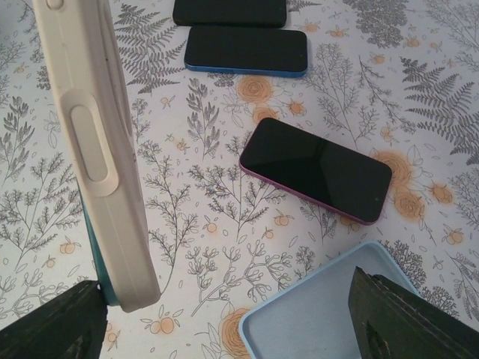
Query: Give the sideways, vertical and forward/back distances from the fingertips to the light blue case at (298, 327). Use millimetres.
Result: right by 55 millimeters, down by 157 millimeters and forward by 124 millimeters
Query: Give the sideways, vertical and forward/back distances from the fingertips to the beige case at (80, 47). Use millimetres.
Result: left by 38 millimeters, up by 68 millimeters and forward by 11 millimeters
